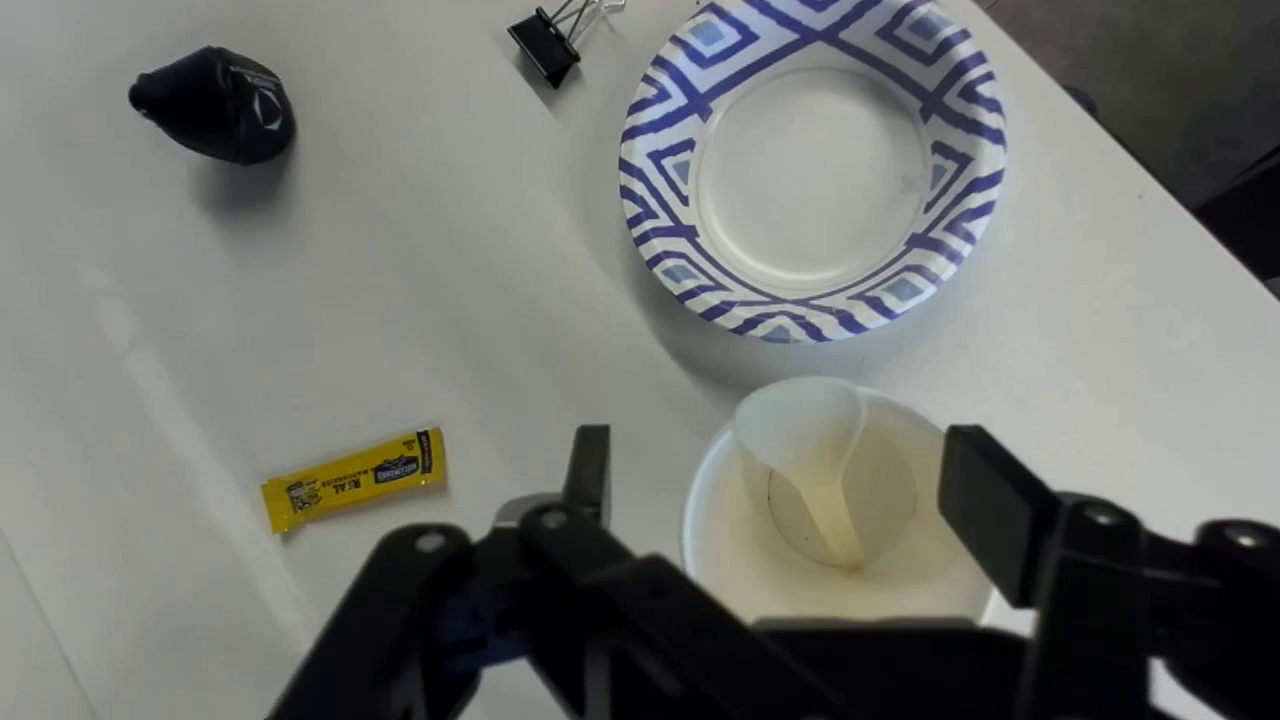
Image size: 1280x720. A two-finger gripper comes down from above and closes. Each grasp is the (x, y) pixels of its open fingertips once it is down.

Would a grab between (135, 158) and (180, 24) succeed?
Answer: No

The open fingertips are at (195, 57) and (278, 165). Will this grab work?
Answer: Yes

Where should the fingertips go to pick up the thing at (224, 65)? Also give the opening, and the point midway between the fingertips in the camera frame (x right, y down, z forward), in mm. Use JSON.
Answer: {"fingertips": [[205, 177], [260, 44]], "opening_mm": 74, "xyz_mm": [-214, -132, 381]}

